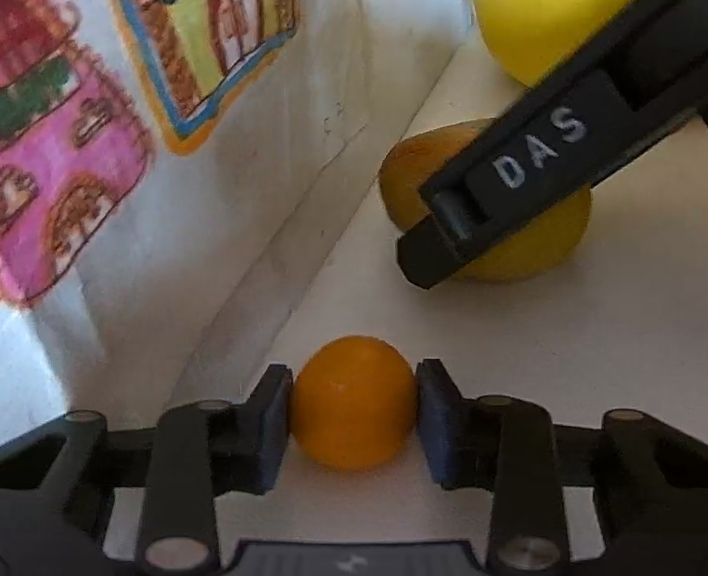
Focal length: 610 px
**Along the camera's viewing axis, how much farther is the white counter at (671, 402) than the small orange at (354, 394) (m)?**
0.023 m

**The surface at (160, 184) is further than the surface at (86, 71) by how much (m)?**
0.024 m

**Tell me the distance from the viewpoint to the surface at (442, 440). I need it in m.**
0.108 m

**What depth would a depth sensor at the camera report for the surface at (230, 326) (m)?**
0.157 m

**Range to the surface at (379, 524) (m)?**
0.142 m

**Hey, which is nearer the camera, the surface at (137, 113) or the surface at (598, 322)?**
the surface at (137, 113)

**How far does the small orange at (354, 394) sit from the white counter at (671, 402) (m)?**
0.095 m

